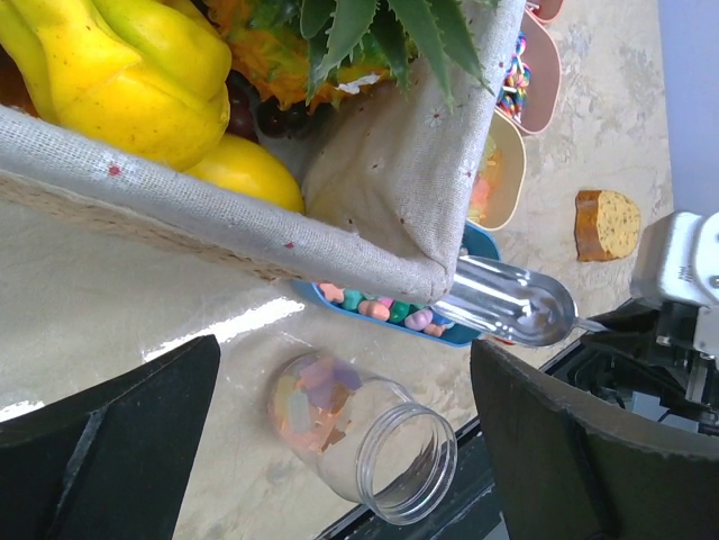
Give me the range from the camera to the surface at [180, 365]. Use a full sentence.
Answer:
Seen from the camera, the surface at [180, 365] lies at a depth of 12 cm.
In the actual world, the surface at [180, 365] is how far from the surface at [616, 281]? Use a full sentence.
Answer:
The direct distance between the surface at [180, 365] and the surface at [616, 281] works out to 62 cm.
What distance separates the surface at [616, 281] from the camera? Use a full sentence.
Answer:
The camera sees the surface at [616, 281] at a depth of 59 cm.
